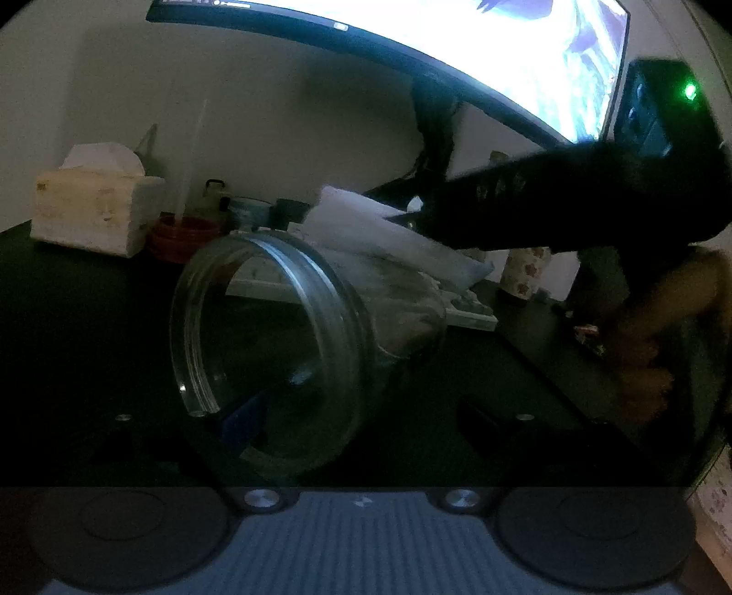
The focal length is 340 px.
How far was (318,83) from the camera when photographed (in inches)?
20.41

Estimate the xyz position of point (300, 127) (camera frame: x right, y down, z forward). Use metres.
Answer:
(-0.108, -0.341, 0.549)

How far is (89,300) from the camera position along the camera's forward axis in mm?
220

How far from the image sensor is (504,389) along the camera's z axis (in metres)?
0.296

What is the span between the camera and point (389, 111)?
57.7 cm

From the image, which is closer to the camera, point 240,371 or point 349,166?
point 240,371

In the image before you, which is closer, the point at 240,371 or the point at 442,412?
the point at 240,371

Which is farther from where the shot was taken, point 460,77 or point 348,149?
point 348,149

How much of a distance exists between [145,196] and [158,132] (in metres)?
0.272

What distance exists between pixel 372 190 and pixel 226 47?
15.86 inches

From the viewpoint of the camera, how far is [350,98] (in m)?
0.548

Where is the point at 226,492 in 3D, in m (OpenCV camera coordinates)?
(-0.028, 0.037, 0.061)

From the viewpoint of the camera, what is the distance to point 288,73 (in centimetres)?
49.3

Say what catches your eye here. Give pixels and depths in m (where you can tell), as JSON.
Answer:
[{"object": "white tissue", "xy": [380, 229]}, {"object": "tissue box", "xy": [96, 211], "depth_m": 0.272}, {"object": "red dish", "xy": [183, 234], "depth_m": 0.350}, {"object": "bright monitor", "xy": [458, 46]}, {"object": "clear glass jar", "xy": [284, 348]}, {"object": "dark desk", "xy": [69, 321], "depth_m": 0.187}]

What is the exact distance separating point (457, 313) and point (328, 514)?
37.2 cm

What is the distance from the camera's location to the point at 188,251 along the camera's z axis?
0.346 m

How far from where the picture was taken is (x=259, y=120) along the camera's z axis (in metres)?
0.520

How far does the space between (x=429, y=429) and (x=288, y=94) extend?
0.587 m
